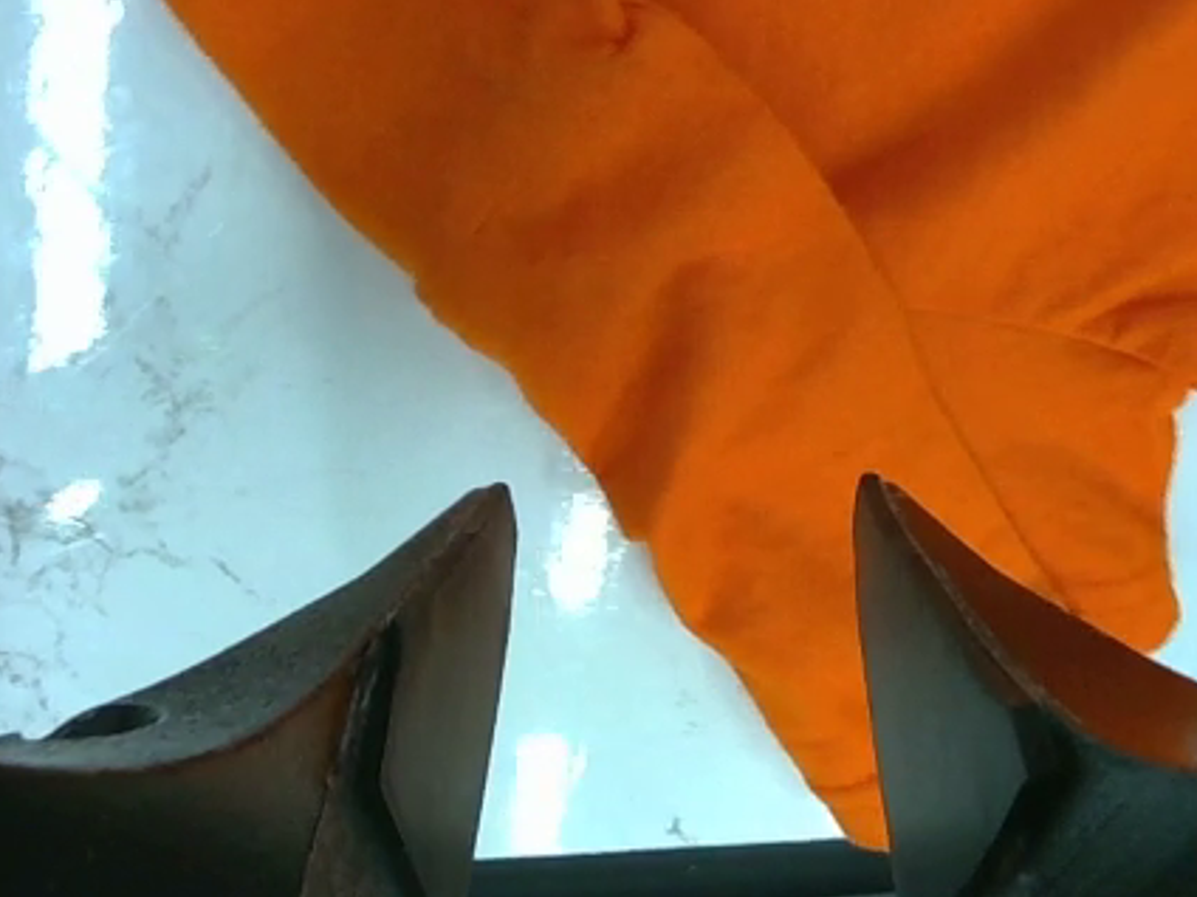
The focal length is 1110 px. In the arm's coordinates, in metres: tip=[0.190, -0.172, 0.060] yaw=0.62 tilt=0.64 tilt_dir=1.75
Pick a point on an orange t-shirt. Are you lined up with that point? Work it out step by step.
Orange t-shirt: pixel (904, 88)
Going straight down, the gripper lands at: (605, 416)
Error right in the image ≈ 0.055 m
Error up in the image ≈ 0.053 m
Image right, in the arm's axes = (cos(yaw), sin(yaw)) = (cos(0.62), sin(0.62)) = (0.814, 0.581)
Image up, in the arm's axes = (-sin(yaw), cos(yaw)) = (-0.581, 0.814)
Move = error right × image right + error up × image up = 0.055 × (0.814, 0.581) + 0.053 × (-0.581, 0.814) = (0.014, 0.075) m
Target = tip + move = (0.190, -0.172) + (0.014, 0.075) = (0.204, -0.097) m
Distance to move = √(0.014² + 0.075²) = 0.076 m
Lined up (within 0.02 m)? 0.076 ≥ 0.02, so no
